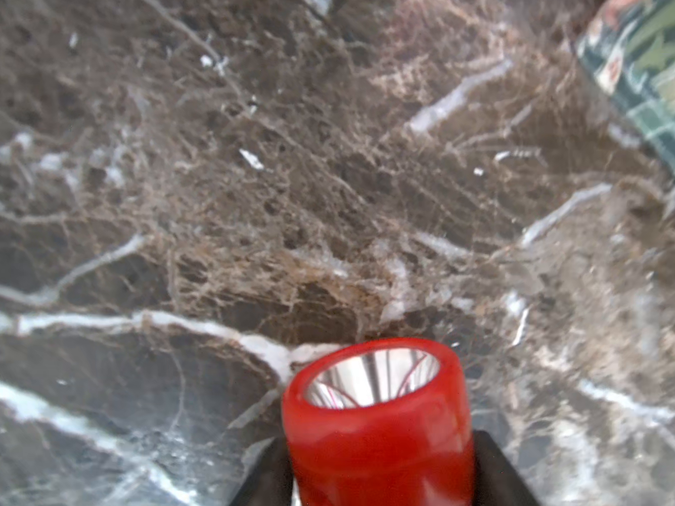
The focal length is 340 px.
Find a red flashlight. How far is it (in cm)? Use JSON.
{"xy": [344, 416], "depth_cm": 6.8}
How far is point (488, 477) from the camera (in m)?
0.077
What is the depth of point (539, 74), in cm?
11.8
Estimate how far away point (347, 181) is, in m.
0.106
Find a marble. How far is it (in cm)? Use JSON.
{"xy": [233, 165], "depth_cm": 10.0}
